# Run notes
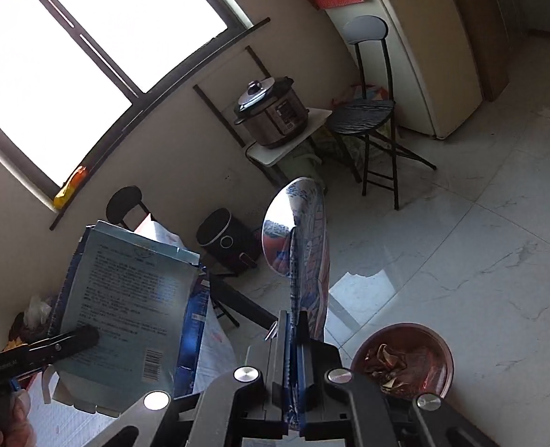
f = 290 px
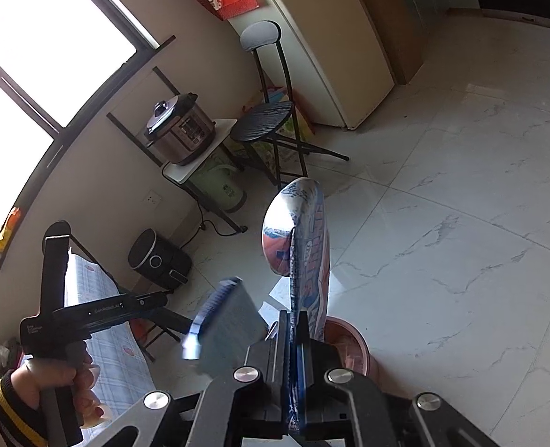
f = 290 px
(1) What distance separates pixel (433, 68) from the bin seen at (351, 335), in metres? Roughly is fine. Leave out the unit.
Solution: 1.7
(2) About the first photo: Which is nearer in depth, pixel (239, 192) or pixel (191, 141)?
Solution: pixel (191, 141)
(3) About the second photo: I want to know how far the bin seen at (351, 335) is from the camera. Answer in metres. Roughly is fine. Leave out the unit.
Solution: 0.7
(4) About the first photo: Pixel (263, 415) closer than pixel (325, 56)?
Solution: Yes
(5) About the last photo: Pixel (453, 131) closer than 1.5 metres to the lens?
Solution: Yes
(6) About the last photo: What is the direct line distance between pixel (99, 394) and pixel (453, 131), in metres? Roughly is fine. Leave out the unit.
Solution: 1.5
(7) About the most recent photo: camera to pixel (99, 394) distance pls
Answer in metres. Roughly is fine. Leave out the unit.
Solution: 0.3
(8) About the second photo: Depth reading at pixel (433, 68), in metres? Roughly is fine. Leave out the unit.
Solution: 1.4
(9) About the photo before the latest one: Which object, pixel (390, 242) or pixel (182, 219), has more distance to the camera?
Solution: pixel (182, 219)
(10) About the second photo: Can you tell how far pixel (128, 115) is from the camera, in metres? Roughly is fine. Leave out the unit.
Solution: 1.3
